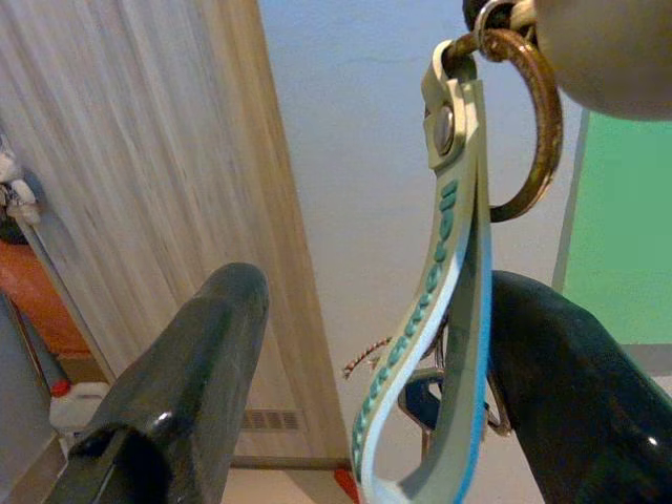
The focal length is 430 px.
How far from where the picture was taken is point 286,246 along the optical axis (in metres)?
0.677

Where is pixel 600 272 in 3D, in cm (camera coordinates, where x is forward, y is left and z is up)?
(46.7, -28.5, -2.2)

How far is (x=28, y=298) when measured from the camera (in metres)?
0.850

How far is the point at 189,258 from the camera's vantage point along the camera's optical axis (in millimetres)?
713

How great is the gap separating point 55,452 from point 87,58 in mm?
877

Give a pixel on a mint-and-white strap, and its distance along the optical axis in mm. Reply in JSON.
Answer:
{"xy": [441, 316], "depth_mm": 72}

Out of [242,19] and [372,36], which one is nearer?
[372,36]

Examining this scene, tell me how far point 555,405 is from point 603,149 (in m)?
0.399

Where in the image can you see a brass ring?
(524,117)

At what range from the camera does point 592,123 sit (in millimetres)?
378

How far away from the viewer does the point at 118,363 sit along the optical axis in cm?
83.2

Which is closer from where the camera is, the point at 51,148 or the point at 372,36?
the point at 372,36

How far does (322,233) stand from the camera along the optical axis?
0.493 meters

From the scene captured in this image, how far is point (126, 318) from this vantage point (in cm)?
78.4

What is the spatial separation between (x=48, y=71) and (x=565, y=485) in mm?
742

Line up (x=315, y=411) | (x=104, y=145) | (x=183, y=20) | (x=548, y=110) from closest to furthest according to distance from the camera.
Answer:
(x=548, y=110) → (x=183, y=20) → (x=104, y=145) → (x=315, y=411)

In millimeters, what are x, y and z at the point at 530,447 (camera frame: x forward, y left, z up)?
(73, -33, -33)

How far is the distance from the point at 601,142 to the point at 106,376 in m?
0.910

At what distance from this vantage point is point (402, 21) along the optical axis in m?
0.370
